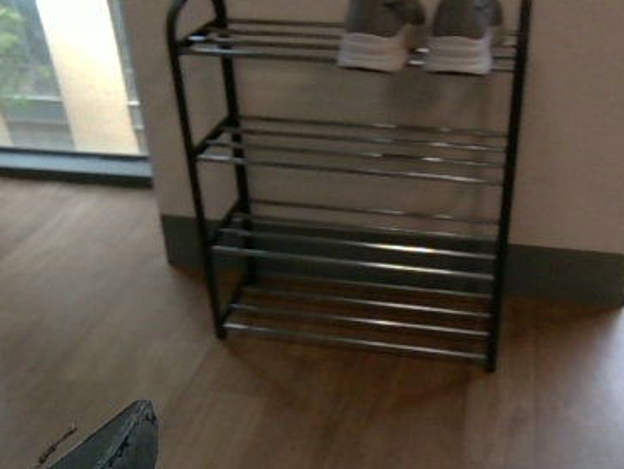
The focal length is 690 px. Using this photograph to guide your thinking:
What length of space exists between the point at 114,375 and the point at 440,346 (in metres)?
0.519

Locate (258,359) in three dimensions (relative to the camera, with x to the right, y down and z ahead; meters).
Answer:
(-0.083, 0.201, 1.099)

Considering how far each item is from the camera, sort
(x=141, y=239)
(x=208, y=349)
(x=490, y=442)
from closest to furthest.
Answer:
(x=490, y=442)
(x=208, y=349)
(x=141, y=239)

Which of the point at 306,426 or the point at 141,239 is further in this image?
the point at 141,239

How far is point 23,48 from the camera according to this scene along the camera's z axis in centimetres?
174.1

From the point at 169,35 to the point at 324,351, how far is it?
537mm

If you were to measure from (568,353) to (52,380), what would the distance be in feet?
2.682

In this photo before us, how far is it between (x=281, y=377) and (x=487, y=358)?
32.1 centimetres

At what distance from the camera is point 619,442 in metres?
0.895

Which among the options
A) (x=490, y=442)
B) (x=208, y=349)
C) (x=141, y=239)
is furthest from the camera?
(x=141, y=239)

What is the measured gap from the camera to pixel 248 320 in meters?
1.195

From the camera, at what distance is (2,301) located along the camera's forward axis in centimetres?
129.8

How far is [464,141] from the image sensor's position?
1.136m

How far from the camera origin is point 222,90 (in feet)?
3.954

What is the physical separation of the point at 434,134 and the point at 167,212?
1.819ft

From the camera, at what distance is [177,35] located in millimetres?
1144

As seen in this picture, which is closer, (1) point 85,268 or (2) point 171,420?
(2) point 171,420

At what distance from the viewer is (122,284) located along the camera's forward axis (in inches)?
51.98

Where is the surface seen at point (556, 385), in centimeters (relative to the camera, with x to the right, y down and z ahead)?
(37.2, 23.1, 100.3)

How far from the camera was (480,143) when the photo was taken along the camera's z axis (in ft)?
3.705

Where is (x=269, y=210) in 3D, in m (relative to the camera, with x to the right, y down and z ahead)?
(-0.079, -0.044, 1.315)

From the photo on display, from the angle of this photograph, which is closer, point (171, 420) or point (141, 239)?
point (171, 420)

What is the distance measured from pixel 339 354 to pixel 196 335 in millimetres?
249
